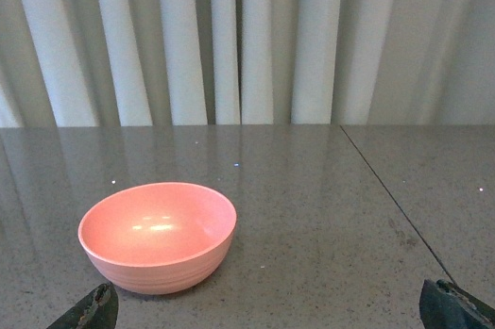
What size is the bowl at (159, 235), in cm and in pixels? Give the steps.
Physical span ≈ 12.8 cm
Opposite edges: (78, 238), (232, 238)
Apparent span = 232 - 78 = 154 px
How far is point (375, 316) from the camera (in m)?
0.304
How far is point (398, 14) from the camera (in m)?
0.640
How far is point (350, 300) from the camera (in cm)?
32.0
